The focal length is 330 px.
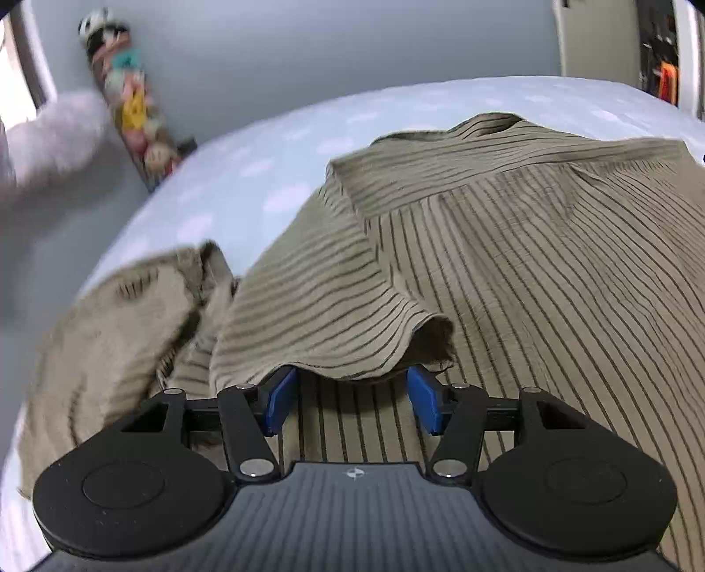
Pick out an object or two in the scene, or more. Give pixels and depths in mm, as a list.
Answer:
- crumpled sleeve (131, 316): 260 mm
- striped olive shirt (506, 246): 258 mm
- bed (246, 175): 525 mm

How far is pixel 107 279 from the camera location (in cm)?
34.8

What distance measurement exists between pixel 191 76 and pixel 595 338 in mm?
1861

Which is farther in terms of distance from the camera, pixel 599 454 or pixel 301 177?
pixel 301 177

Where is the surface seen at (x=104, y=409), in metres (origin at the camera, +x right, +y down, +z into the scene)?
(-0.175, 0.082, 0.167)

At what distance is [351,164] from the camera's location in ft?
1.246

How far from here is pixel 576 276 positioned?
0.216m

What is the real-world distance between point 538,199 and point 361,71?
1.448 metres

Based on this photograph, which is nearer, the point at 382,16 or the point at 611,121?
the point at 611,121

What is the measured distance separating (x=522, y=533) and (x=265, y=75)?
1761 millimetres

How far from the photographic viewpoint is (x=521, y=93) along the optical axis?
0.614m

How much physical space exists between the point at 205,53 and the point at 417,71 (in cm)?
107.2

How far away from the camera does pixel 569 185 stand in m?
0.296

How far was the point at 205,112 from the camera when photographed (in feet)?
4.611

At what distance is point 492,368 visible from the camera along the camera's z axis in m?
0.185

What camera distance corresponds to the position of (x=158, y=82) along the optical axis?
1221 mm

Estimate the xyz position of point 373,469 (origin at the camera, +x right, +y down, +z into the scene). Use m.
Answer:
(0.004, 0.037, 0.061)

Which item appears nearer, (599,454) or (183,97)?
(599,454)
